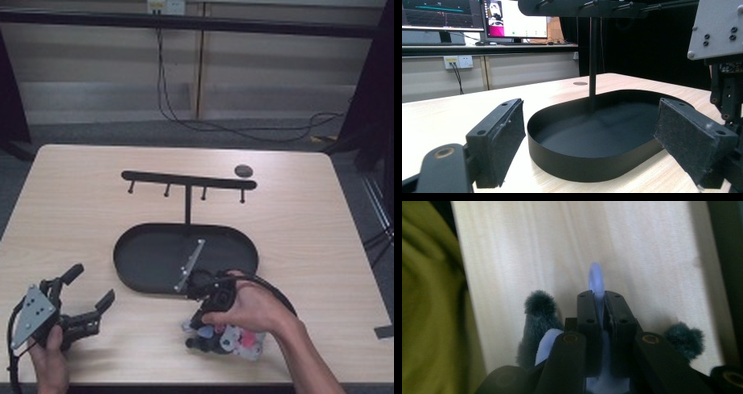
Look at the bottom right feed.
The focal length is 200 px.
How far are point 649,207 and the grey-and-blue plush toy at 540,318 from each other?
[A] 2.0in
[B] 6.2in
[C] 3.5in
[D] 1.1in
[C]
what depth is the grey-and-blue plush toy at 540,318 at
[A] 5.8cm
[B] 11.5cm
[B]
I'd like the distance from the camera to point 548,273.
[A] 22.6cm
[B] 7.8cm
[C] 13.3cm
[C]
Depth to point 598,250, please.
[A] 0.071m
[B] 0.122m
[B]
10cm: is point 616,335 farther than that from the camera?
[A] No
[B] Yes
[A]
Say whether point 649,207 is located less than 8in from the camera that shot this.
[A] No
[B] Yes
[B]
